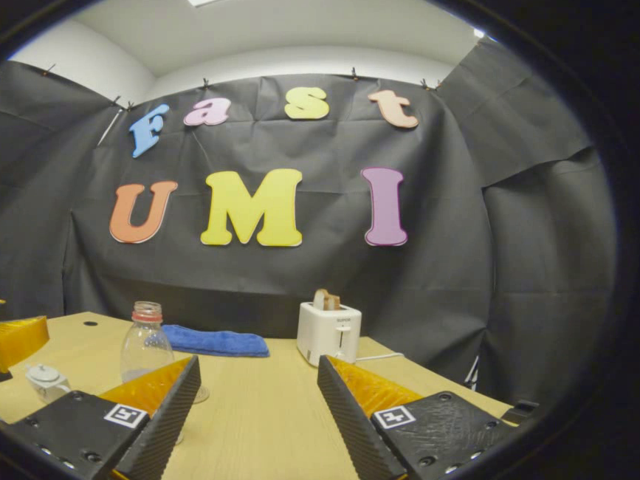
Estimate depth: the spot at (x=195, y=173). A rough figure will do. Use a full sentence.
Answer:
Along the camera's viewing axis, the spot at (x=195, y=173) is 0.85 m out.
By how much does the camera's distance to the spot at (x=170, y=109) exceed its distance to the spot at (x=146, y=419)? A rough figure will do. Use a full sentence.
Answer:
Subtracting the depth of the spot at (x=146, y=419) from that of the spot at (x=170, y=109) gives 0.91 m.
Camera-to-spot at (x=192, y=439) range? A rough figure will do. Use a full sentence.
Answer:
The spot at (x=192, y=439) appears at a camera distance of 0.17 m.
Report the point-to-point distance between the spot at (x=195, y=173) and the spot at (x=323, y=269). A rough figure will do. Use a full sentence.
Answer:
The direct distance between the spot at (x=195, y=173) and the spot at (x=323, y=269) works out to 0.65 m.
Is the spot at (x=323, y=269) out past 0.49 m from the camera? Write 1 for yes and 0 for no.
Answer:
1
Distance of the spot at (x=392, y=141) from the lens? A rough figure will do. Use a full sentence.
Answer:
From the viewpoint of this photo, the spot at (x=392, y=141) is 0.90 m away.
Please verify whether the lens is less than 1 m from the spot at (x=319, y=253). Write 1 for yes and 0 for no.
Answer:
1
